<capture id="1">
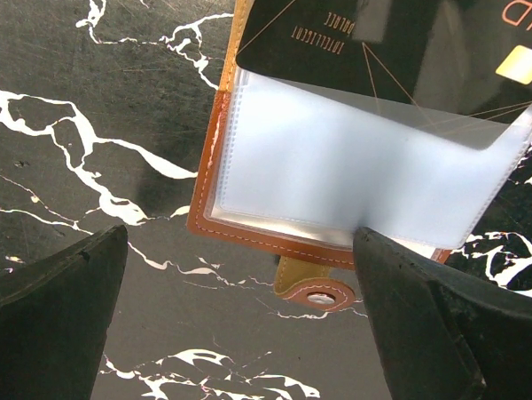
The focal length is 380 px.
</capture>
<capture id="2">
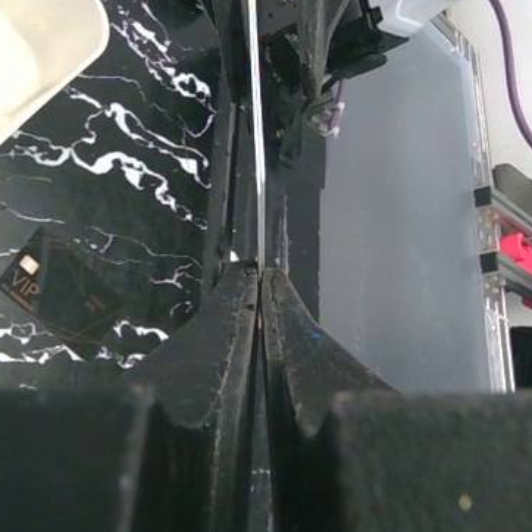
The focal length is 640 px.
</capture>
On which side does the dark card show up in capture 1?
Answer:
Right
